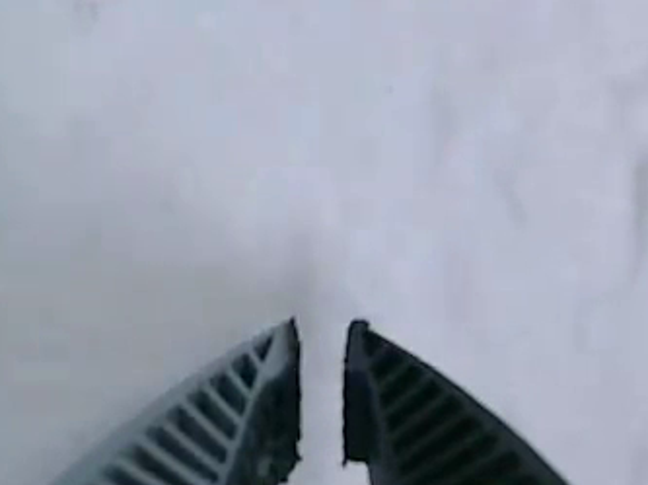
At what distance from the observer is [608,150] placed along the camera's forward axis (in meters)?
0.13

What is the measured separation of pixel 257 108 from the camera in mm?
131

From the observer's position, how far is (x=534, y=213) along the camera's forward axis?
132 mm

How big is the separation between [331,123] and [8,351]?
2.32 inches

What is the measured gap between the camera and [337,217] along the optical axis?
13.2cm

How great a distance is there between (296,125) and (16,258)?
0.05m

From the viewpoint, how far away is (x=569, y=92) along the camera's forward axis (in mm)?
130

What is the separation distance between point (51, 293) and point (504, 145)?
0.234ft

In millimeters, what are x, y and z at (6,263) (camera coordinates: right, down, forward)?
(-47, 3, 133)

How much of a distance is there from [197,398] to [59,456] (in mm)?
37

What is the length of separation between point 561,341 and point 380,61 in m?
0.05

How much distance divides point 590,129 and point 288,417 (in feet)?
0.20

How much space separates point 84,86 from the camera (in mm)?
131

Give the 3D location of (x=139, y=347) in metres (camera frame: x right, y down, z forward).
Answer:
(-0.028, 0.016, 0.133)

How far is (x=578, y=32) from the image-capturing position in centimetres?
13.0

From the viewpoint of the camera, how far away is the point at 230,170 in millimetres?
132

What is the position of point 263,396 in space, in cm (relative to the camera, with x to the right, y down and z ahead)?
(-0.7, 1.9, 11.0)

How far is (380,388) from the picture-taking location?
0.11 meters
